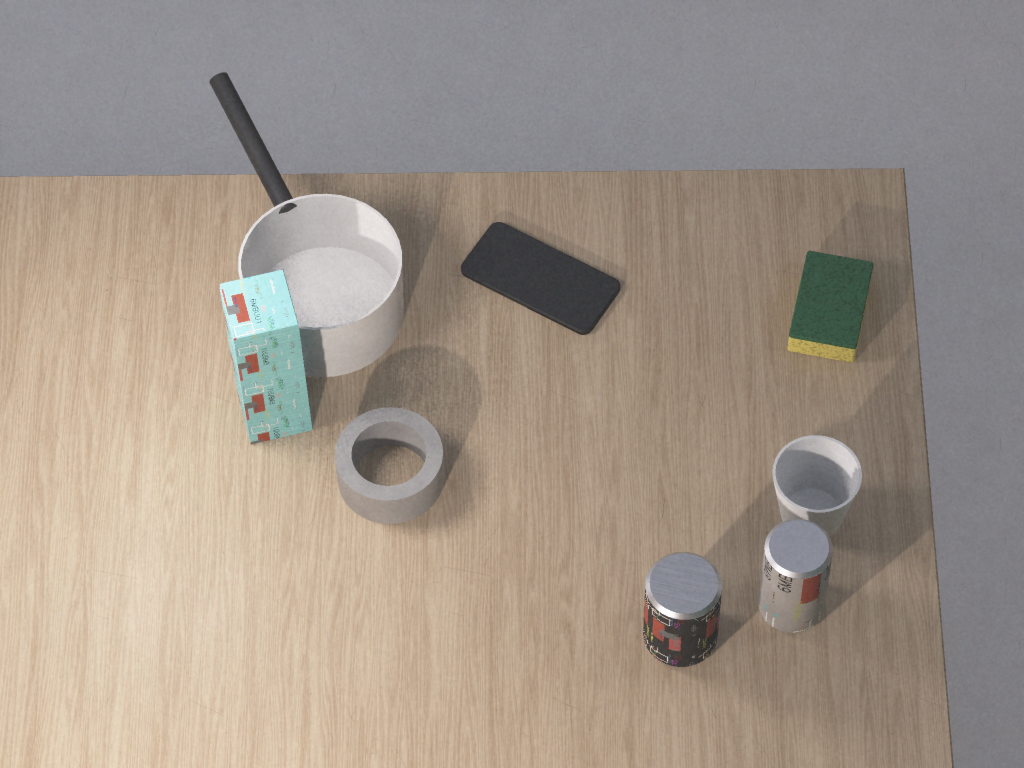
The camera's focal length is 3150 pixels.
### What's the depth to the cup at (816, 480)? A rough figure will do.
Looks like 3.2m.

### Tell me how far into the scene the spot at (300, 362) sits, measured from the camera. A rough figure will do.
3.2m, roughly.

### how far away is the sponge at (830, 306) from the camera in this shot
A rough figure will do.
I'd say 3.3m.

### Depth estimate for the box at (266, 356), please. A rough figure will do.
The depth is 3.1m.

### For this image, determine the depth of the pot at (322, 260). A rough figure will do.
Looks like 3.4m.

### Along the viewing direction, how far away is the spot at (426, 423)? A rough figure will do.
About 3.2m.

